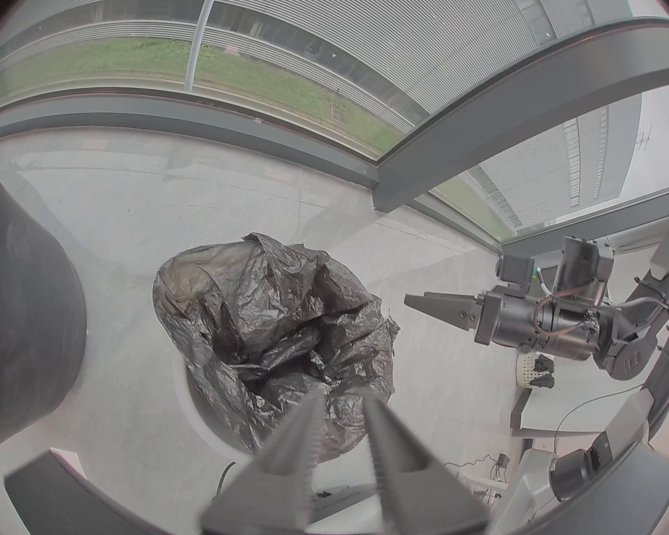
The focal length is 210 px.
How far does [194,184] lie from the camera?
0.392 m

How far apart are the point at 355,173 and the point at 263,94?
333 mm

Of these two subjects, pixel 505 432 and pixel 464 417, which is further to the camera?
pixel 505 432

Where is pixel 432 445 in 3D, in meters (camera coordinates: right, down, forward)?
(0.366, 0.667, 0.592)

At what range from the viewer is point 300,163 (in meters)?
0.551

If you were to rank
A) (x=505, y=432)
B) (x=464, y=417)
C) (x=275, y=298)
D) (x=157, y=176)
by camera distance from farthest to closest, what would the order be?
(x=505, y=432) > (x=464, y=417) > (x=157, y=176) > (x=275, y=298)

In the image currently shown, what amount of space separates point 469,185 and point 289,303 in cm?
97.5

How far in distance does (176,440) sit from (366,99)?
83.2 centimetres

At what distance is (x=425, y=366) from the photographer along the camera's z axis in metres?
0.645

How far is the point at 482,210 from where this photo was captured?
1.014m

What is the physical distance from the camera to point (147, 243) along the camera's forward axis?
0.318m

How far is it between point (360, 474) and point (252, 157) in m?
0.873

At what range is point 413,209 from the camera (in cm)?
82.0

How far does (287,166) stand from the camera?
0.533 m

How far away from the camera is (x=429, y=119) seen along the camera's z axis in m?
0.491

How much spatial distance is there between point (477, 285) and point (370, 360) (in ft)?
3.658

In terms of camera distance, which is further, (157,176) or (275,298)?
(157,176)

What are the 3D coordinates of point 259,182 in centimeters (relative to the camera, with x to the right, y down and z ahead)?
(-18.0, -20.5, 47.8)

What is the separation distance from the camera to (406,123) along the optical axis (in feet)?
1.702

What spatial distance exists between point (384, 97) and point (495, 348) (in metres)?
1.422

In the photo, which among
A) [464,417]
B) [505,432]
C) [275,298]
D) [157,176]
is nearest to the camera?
[275,298]

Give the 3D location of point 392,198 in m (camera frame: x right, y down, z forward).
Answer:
(0.173, -0.210, 0.617)

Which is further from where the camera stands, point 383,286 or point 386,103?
point 383,286
